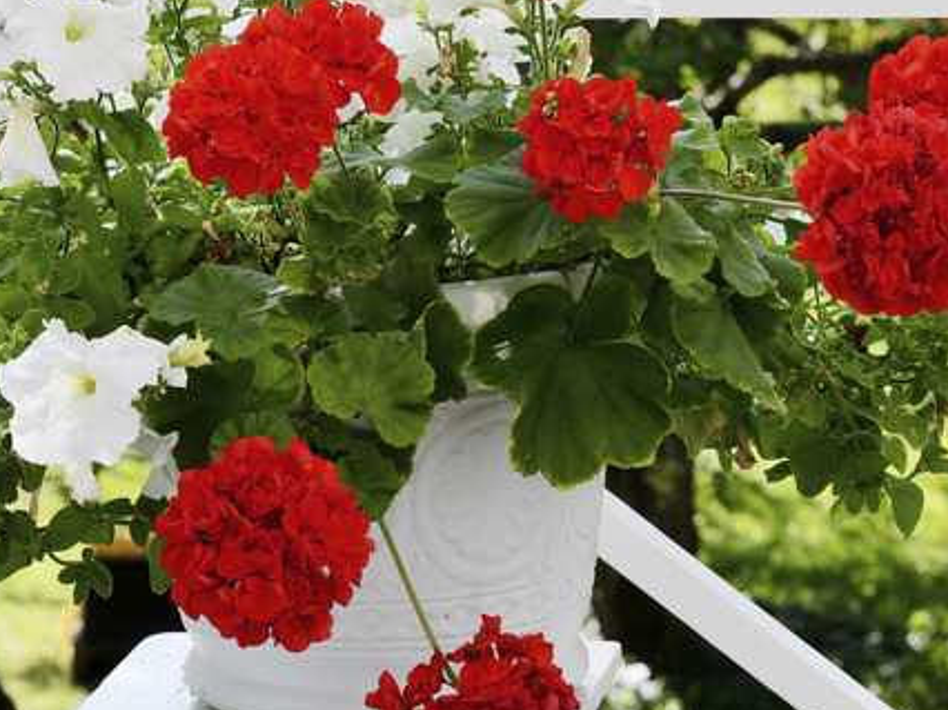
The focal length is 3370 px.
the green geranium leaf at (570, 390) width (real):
0.11 m.
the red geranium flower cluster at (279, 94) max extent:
0.13 m.
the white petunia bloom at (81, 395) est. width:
0.09 m.
